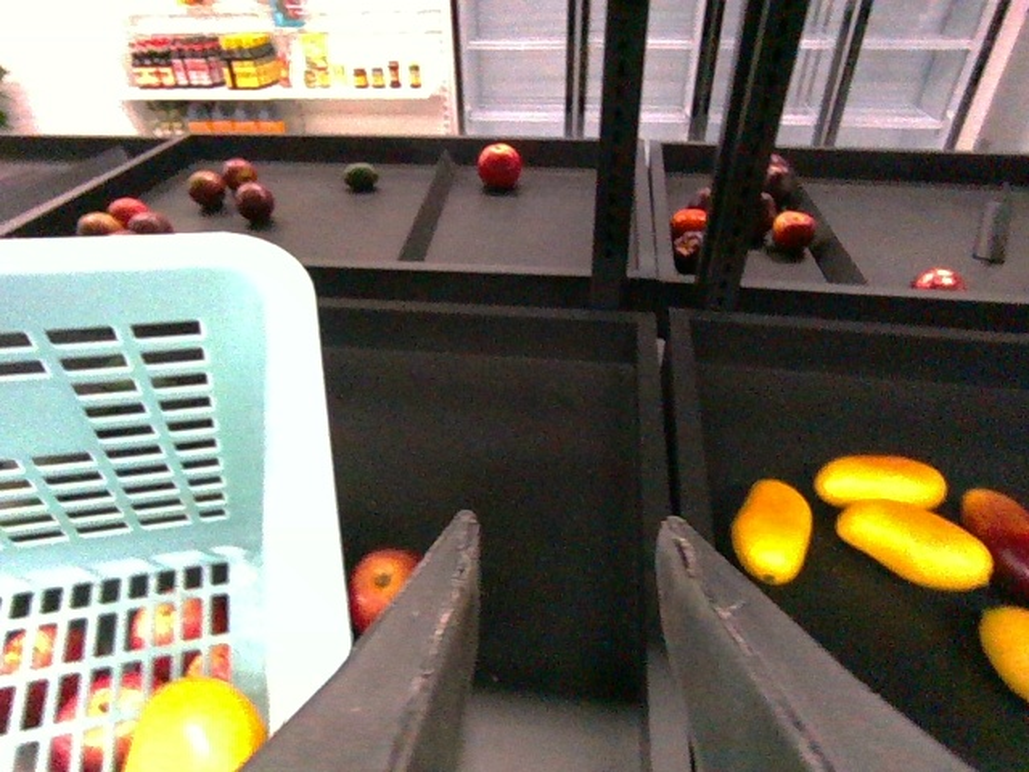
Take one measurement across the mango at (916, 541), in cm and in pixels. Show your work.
Physical size: about 6.4 cm
Opposite edges: (900, 574), (931, 512)
Size in the image = sqrt((931 - 900)^2 + (574 - 512)^2) = 69 px
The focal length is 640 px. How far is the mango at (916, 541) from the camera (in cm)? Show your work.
Distance from the camera = focal length * physical size / size in the image = 640 * 6.4 / 69 = 59.4 cm
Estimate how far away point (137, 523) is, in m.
0.336
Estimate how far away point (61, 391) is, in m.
0.269
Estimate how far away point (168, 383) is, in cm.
28.9
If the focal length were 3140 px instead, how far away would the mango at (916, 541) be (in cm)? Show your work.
Distance from the camera = focal length * physical size / size in the image = 3140 * 6.4 / 69 = 291.2 cm
